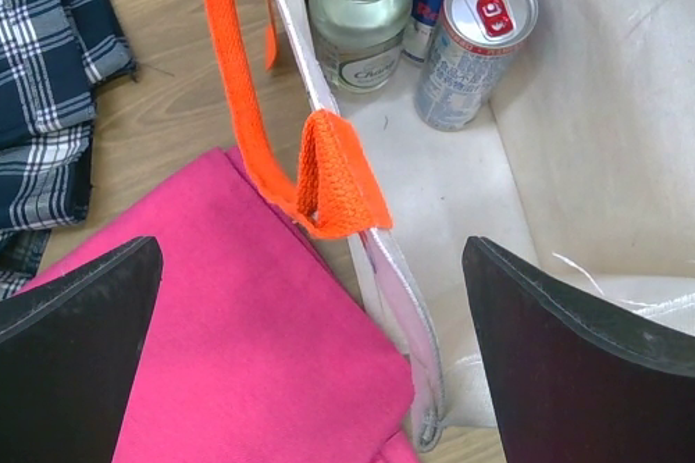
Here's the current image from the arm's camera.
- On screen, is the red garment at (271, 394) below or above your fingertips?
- In the photo, the red garment at (271, 394) is below the fingertips.
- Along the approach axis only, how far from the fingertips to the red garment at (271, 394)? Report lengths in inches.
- 1.6 inches more.
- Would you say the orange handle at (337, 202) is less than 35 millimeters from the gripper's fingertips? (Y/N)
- Y
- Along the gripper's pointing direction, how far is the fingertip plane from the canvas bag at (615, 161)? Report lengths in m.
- Approx. 0.104 meters.
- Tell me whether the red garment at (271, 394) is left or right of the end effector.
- Confirmed: left.
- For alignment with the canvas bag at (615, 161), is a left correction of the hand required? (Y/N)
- N
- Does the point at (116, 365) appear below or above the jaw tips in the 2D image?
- In the 2D image, the point at (116, 365) is below the jaw tips.
